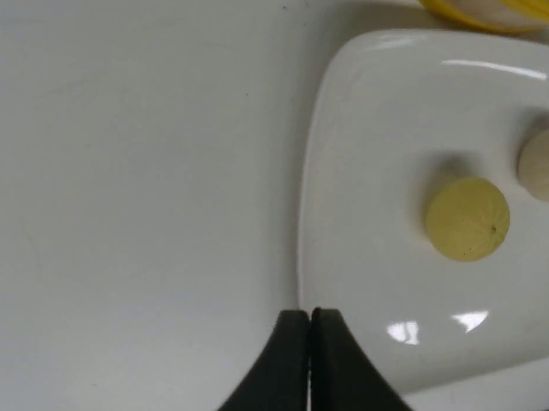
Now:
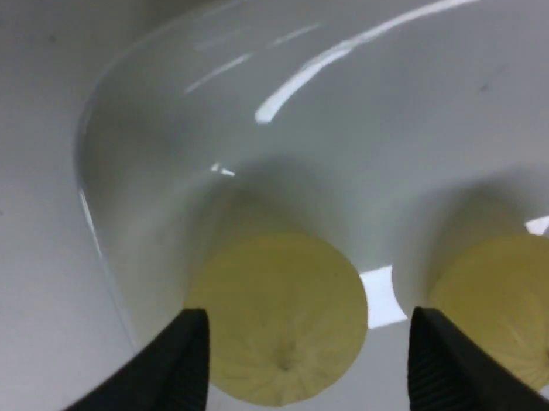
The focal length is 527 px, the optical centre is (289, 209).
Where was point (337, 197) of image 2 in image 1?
[398, 132]
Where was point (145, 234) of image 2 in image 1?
[309, 120]
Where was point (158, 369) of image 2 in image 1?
on the gripper
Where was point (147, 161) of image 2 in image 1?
[326, 80]
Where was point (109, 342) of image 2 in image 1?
[264, 182]
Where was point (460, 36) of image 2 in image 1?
[466, 69]
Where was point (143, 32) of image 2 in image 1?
[342, 19]
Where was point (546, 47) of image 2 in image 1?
[495, 88]
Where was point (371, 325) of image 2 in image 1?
[393, 215]
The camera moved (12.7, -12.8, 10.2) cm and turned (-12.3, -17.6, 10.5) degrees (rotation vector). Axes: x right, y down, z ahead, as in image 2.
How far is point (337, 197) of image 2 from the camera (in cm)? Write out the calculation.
Match in image 1: (398, 132)
Lens distortion: small
With the camera's turn undone = (398, 132) rotated by (12.3, 17.6, -10.5) degrees = (567, -47)
Shift in y = -47 - 197 = -244 px
Pixels from centre = -47 - 209 = -256 px
Depth = (focal length * move down - pixels from centre * move ahead) / shift = (527 * (-12.8) - (-256) * 10.2) / (-244) = (-6745.6 - (-2611.2)) / (-244) = -4134.4 / (-244) = 16.9 cm
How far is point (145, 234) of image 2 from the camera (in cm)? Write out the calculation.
Match in image 1: (309, 120)
Lens distortion: small
With the camera's turn undone = (309, 120) rotated by (12.3, 17.6, -10.5) degrees = (455, -31)
Shift in x = 455 - 145 = 310 px
Pixels from centre = 455 - 289 = 166 px
Depth = (focal length * move right - pixels from centre * move ahead) / shift = (527 * 12.7 - 166 * 10.2) / 310 = (6692.9 - 1693.2) / 310 = 4999.7 / 310 = 16.1 cm
